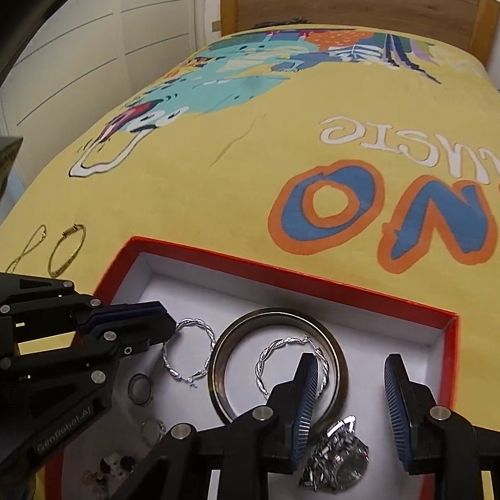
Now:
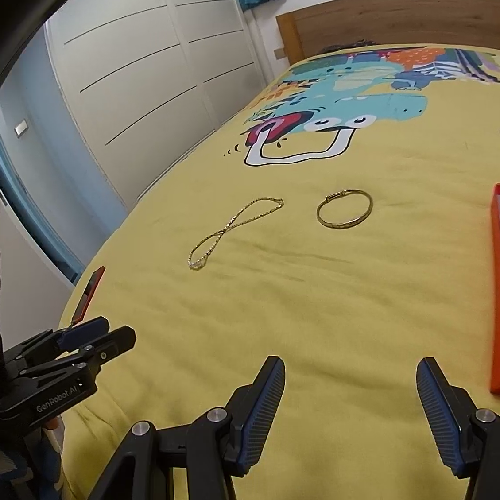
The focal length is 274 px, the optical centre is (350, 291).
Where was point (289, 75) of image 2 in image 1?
[205, 51]
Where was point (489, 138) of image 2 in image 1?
[288, 131]
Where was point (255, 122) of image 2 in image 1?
[125, 109]
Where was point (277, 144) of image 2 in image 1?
[101, 146]
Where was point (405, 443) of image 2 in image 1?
out of view
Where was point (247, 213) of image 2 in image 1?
[32, 241]
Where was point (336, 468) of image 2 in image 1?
out of view
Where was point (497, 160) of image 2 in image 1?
[252, 167]
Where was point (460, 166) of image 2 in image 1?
[186, 184]
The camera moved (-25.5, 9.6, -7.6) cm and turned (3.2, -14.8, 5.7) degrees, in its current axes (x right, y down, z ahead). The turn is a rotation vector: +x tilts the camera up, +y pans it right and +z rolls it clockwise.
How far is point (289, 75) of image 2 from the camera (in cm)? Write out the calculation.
In image 1: (205, 51)
Lens distortion: too large to triangulate
Depth ≈ 106.8 cm
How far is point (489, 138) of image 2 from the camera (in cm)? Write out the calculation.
In image 1: (288, 131)
Lens distortion: too large to triangulate
Depth ≈ 37.0 cm
